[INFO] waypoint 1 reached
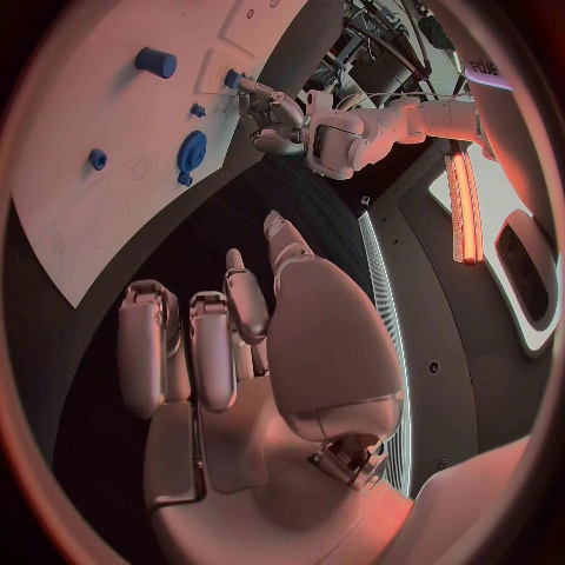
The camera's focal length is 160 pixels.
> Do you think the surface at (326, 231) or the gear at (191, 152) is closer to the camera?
gear at (191, 152)
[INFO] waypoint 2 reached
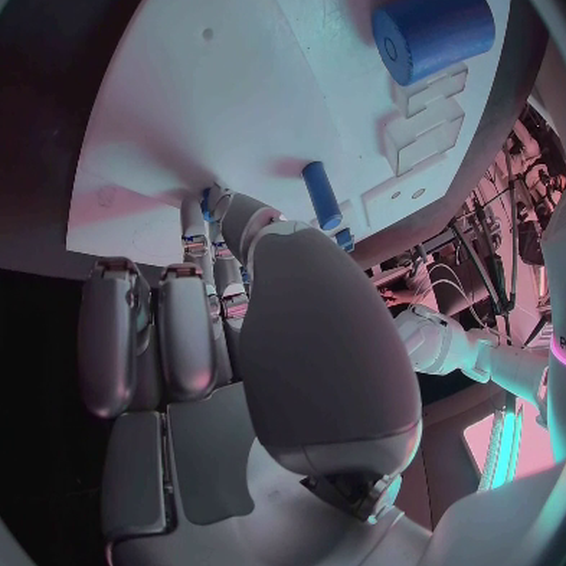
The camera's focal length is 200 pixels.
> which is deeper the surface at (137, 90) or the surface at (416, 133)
surface at (416, 133)
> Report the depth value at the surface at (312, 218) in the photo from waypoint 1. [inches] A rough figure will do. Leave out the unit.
55
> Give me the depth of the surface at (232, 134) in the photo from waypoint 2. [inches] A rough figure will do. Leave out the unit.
4
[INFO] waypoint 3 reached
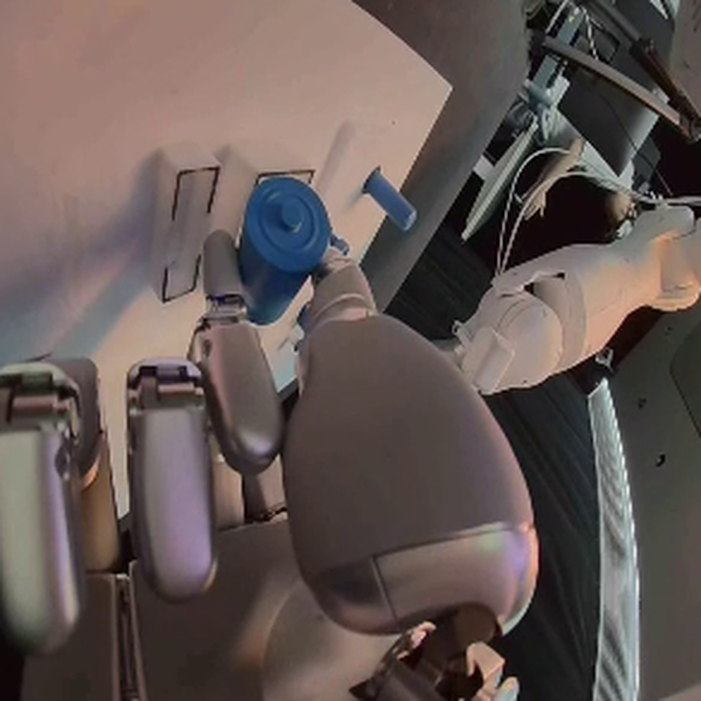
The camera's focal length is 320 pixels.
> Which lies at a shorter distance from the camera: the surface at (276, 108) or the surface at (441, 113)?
surface at (276, 108)
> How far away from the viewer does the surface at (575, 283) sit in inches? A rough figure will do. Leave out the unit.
13
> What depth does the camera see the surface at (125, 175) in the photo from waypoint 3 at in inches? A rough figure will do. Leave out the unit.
3
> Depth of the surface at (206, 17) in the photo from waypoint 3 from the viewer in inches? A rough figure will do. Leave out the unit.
3
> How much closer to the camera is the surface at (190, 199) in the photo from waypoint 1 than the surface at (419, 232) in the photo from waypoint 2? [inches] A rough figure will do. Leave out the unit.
6
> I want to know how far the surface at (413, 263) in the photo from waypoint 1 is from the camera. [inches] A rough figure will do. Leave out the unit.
62
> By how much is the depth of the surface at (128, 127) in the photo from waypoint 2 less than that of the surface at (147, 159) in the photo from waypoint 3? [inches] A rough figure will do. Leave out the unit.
1
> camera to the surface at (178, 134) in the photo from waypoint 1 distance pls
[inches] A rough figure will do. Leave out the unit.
6
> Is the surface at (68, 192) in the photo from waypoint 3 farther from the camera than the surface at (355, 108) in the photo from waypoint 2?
no
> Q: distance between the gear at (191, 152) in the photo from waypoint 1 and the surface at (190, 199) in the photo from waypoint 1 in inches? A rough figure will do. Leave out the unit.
6
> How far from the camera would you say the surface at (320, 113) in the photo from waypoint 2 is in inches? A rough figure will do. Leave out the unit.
4
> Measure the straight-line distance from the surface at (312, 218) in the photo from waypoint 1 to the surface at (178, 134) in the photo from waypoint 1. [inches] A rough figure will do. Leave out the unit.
54
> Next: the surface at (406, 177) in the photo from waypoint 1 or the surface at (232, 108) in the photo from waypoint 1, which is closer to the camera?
surface at (232, 108) in the photo from waypoint 1
